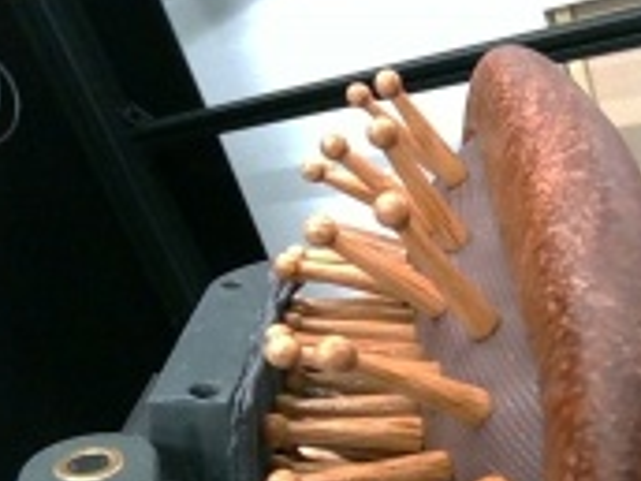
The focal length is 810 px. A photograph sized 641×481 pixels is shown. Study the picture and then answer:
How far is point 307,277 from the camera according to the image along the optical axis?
4.64 inches

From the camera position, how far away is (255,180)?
1762 millimetres

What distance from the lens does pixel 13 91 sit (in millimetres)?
1440

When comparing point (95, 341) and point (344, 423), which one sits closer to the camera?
point (344, 423)

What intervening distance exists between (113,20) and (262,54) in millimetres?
284

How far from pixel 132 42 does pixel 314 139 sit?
39.9cm

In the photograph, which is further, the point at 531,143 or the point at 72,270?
the point at 72,270

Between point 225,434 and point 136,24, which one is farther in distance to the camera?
point 136,24

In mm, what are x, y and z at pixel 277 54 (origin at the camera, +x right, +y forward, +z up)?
(-77, 1537, 346)

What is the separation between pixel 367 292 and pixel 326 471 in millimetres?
32

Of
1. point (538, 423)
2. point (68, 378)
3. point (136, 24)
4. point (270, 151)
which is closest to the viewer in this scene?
point (538, 423)

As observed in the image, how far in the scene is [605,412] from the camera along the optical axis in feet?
0.211

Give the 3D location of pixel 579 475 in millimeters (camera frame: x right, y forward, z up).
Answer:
(21, 64, -19)

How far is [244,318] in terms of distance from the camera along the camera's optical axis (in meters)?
0.101

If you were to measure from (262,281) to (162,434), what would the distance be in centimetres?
4.2

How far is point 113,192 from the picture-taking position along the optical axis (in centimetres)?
148.9

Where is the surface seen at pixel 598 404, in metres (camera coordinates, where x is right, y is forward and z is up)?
(0.023, 0.065, -0.014)

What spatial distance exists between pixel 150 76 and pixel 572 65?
2.315 ft

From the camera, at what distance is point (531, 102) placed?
8.6cm

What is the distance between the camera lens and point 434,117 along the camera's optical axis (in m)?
1.426

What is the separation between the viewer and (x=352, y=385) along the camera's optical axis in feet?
0.309

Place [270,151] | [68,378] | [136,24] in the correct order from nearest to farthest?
[136,24]
[68,378]
[270,151]

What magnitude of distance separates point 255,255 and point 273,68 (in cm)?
35.8
